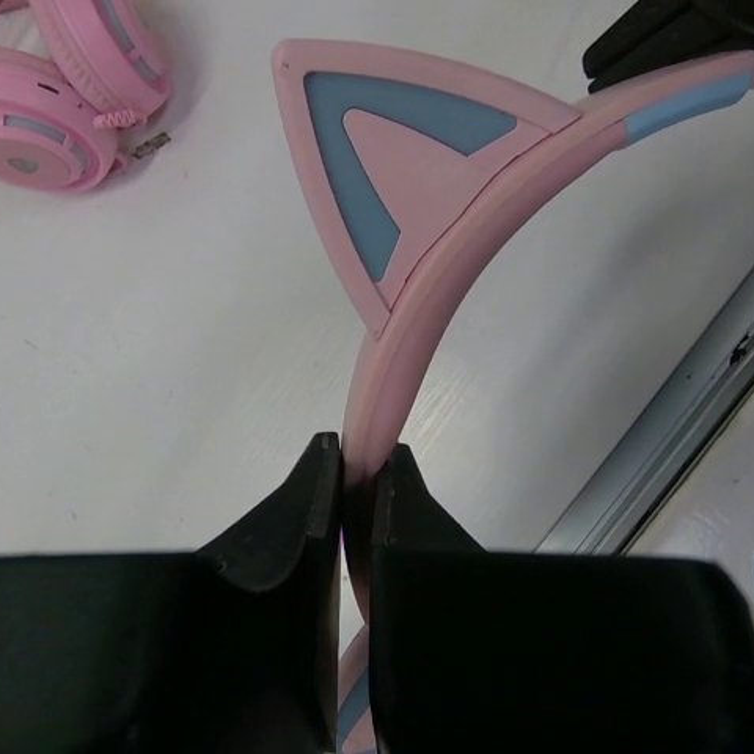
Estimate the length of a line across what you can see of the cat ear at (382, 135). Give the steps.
Actual size ≈ 4.1 cm
Opposite edges: (283, 44), (464, 210)
Apparent size = √((464 − 283)² + (210 − 44)²) = 246 px
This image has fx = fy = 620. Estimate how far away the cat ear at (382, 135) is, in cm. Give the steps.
Distance from the camera = focal length × actual size ÷ apparent size = 620 × 4.1 ÷ 246 = 10.3 cm
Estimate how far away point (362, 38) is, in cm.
42.1
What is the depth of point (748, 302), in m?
0.37
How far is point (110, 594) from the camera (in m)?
0.03
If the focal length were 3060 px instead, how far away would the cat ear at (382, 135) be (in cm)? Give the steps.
Distance from the camera = focal length × actual size ÷ apparent size = 3060 × 4.1 ÷ 246 = 51.0 cm
